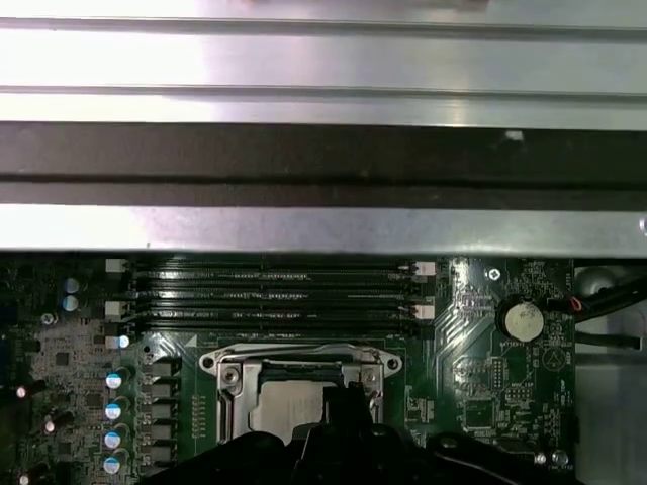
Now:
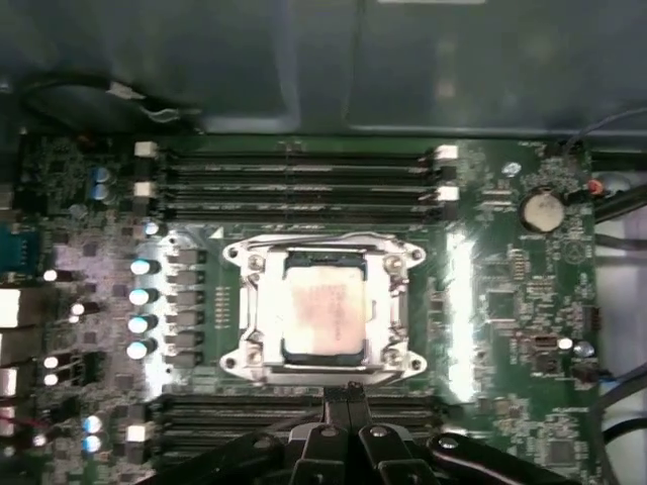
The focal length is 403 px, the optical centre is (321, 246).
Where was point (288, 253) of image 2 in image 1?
[263, 364]
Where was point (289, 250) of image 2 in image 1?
[265, 361]
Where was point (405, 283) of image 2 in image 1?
[379, 396]
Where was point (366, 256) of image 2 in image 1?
[342, 368]
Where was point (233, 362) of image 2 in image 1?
hidden
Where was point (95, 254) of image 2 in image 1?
[68, 362]
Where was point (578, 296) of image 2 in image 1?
[557, 403]
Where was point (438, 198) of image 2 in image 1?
[415, 315]
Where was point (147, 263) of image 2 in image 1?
[120, 376]
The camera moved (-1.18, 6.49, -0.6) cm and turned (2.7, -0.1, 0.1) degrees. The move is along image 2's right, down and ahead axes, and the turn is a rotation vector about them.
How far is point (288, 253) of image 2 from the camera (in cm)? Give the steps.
Match in image 1: (263, 364)
Lens distortion: small
Without the rotation = (263, 364) rotated by (-2.7, 0.1, -0.1) degrees = (263, 385)
Parallax in y = 385 - 253 = 132 px
Pixels from centre = 385 - 246 = 139 px
Depth = (focal length * move down - pixels from centre * move ahead) / parallax = (403 * 6.49 - 139 * (-0.6)) / 132 = (2615.47 - (-83.4)) / 132 = 2698.87 / 132 = 20.4 cm
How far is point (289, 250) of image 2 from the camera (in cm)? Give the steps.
Match in image 1: (265, 361)
Lens distortion: small
Without the rotation = (265, 361) rotated by (-2.7, 0.1, -0.1) degrees = (265, 382)
Parallax in y = 382 - 250 = 132 px
Pixels from centre = 382 - 246 = 136 px
Depth = (focal length * move down - pixels from centre * move ahead) / parallax = (403 * 6.49 - 136 * (-0.6)) / 132 = (2615.47 - (-81.6)) / 132 = 2697.07 / 132 = 20.4 cm
